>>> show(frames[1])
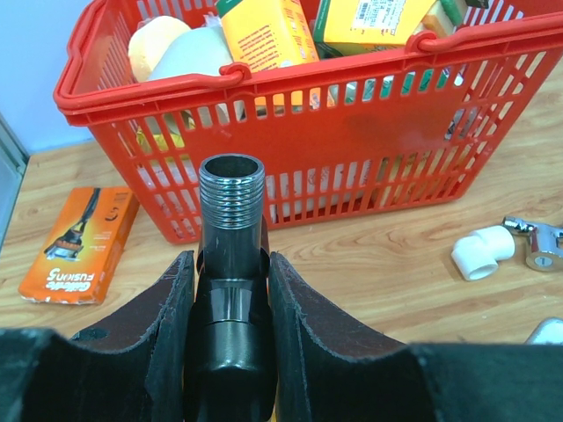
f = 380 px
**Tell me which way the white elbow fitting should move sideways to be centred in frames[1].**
left

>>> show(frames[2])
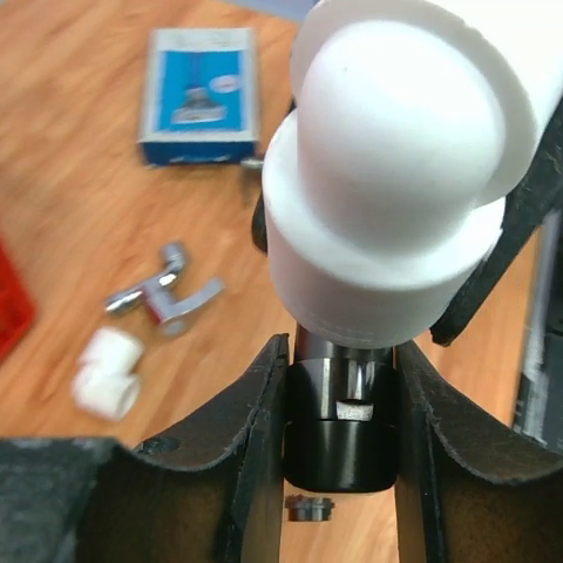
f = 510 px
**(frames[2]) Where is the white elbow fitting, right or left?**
left

